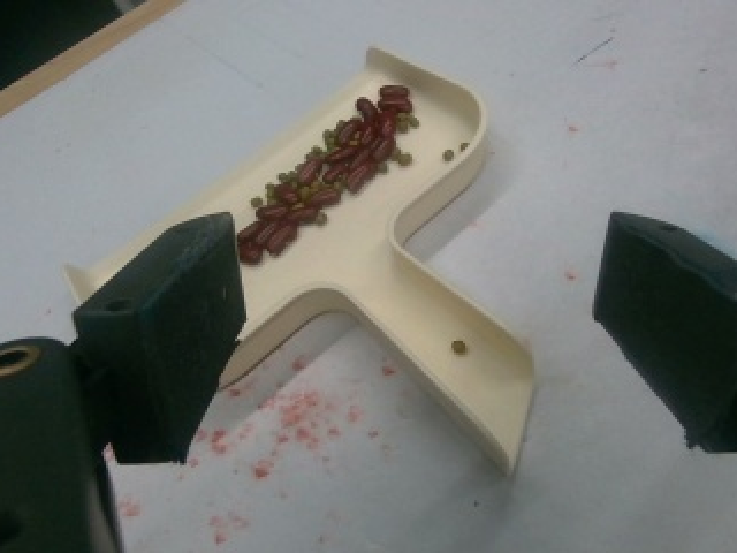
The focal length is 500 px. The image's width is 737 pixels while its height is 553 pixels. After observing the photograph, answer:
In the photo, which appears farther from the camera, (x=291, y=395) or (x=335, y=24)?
(x=335, y=24)

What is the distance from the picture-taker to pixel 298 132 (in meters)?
0.252

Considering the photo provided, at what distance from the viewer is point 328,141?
0.236 metres

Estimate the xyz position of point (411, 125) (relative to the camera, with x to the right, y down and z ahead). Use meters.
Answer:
(0.020, -0.070, 0.231)

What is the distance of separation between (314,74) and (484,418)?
21.2 cm

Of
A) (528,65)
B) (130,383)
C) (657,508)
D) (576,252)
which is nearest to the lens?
(130,383)

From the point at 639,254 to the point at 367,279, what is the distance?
11.3 cm

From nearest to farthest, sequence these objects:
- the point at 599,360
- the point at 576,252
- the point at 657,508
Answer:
the point at 657,508 → the point at 599,360 → the point at 576,252

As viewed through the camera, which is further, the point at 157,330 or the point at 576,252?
the point at 576,252

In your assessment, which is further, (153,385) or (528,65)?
(528,65)

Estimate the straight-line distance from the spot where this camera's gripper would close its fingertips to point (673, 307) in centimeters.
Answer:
5.0

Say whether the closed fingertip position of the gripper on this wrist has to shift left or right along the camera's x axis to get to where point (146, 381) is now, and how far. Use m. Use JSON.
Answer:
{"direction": "left", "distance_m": 0.042}

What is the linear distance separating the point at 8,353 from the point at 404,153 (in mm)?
177

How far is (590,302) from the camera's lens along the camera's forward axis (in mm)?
160

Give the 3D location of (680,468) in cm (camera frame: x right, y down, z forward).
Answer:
(8.2, 5.1, 12.7)

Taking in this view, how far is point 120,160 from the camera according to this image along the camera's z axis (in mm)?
284

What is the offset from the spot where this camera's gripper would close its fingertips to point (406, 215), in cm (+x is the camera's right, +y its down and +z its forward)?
(0.4, -1.8, 8.1)

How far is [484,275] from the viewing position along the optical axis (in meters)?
0.177

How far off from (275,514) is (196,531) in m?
0.026

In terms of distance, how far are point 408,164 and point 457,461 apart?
12.7 centimetres

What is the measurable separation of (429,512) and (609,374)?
66 millimetres

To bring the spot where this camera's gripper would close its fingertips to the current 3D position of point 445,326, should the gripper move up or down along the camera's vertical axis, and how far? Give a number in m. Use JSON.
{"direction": "down", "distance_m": 0.021}

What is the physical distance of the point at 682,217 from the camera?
0.167 m

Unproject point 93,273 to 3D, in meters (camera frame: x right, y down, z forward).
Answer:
(-0.127, -0.002, 0.237)

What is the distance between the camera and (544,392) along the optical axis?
5.83 inches

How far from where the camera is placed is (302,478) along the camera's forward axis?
0.508 ft

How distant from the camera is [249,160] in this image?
246 millimetres
